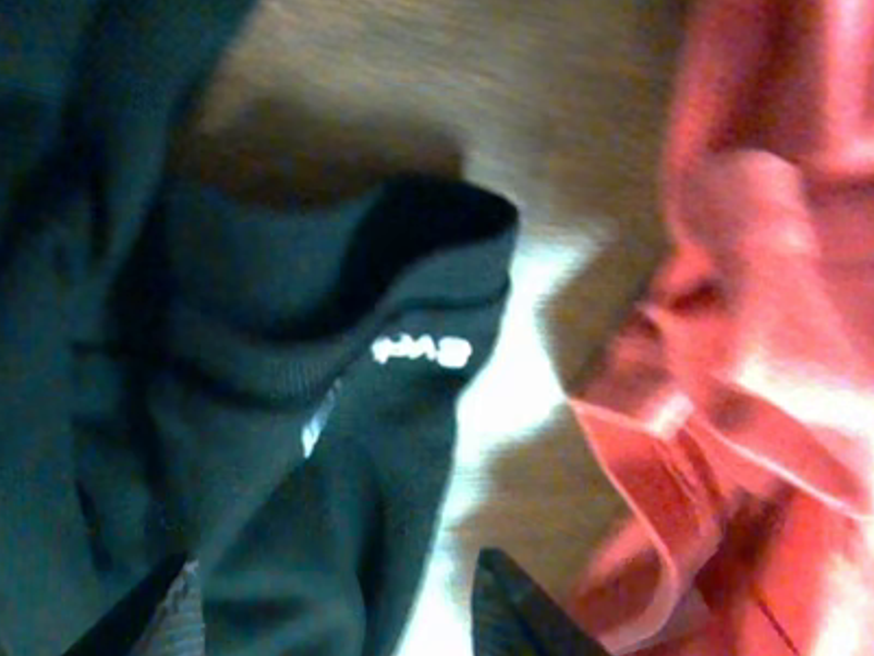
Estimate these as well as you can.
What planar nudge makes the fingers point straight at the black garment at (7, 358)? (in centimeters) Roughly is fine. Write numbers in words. Six centimetres left and one centimetre up
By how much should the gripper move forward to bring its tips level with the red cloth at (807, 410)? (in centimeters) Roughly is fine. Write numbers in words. Five centimetres
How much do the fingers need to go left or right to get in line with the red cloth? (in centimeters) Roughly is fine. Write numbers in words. Nine centimetres right
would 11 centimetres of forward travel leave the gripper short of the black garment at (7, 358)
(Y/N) N
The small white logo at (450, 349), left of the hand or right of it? Right
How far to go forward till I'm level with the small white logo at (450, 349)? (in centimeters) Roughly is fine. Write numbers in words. Seven centimetres
